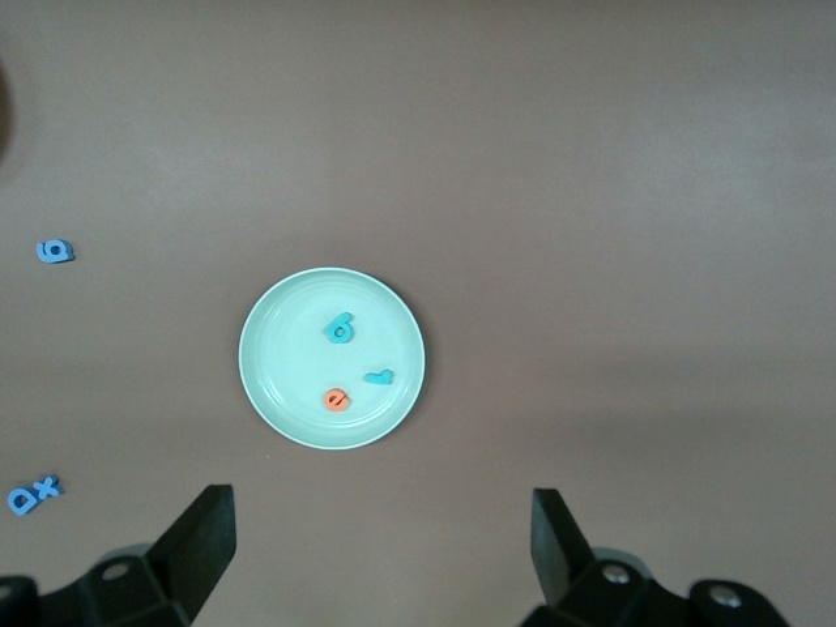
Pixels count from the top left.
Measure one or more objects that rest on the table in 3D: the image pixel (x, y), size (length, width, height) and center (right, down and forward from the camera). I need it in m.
mint green plate: [288, 362], [0.194, 0.194, 0.021], [-0.092, 0.050, 0.553] m

